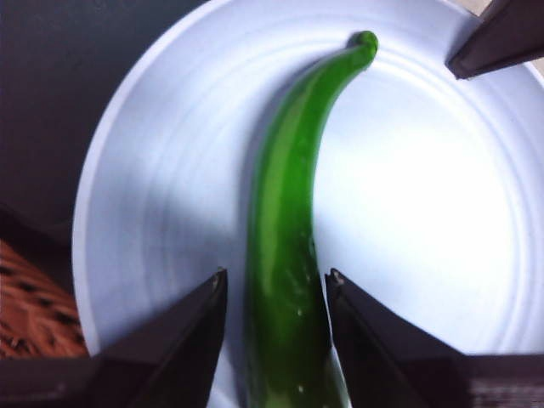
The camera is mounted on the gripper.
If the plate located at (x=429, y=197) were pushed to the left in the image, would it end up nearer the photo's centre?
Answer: yes
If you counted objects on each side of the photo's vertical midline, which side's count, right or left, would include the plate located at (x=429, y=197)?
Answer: right
